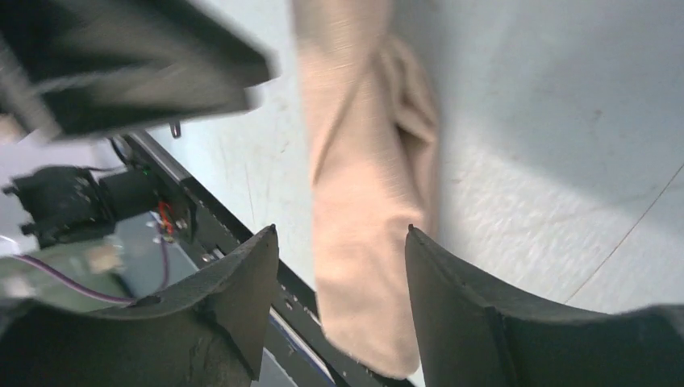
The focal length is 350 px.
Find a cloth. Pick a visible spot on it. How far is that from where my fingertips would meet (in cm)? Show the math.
Where the fingertips would meet: at (341, 233), depth: about 14.9 cm
Cloth: at (369, 104), depth: about 17.1 cm
Ahead = object depth - fingertip depth = 17.1 - 14.9 = 2.2 cm
Right of the fingertips: about 1.3 cm
Down from the fingertips: about -6.1 cm
Distance = sqrt(ahead^2 + right^2 + down^2) = sqrt(2.2^2 + 1.3^2 + (-6.1)^2) = 6.6 cm
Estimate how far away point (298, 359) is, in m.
0.373
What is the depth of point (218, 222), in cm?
40.4
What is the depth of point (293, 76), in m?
0.249
